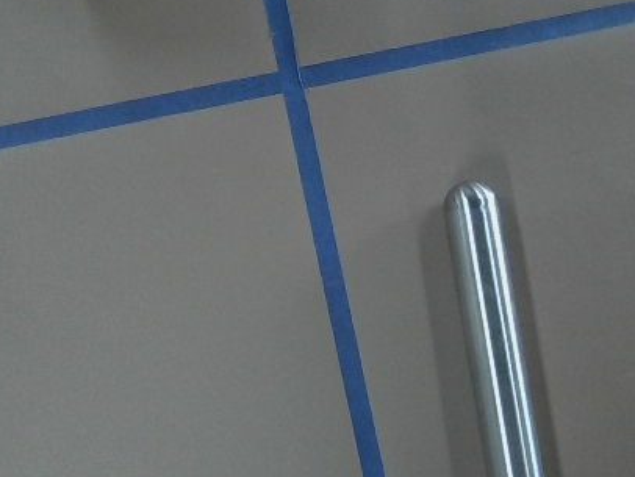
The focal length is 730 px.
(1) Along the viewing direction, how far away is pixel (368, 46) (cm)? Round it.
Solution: 33 centimeters.
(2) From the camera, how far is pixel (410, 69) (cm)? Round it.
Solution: 33 centimeters.
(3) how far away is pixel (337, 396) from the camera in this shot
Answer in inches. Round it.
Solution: 13 inches.
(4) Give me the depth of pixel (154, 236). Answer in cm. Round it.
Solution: 33 centimeters.
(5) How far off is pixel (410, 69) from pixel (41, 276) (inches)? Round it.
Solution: 7 inches.
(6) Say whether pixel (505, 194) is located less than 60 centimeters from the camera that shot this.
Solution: Yes.
